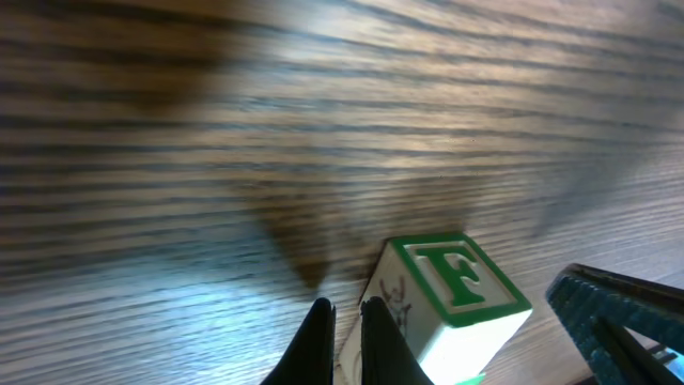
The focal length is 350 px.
**Question:** Is pixel (515, 338) located more distant from the camera compared to pixel (191, 363)? Write 1 for yes and 0 for no.
**Answer:** 1

**Question:** Is pixel (544, 277) located more distant from the camera compared to pixel (401, 136)? Write 1 for yes and 0 for no.
**Answer:** 1

**Question:** Say the depth of pixel (292, 187). Measure in mm. Use a full sentence.
**Answer:** The distance from the camera to pixel (292, 187) is 74 mm.

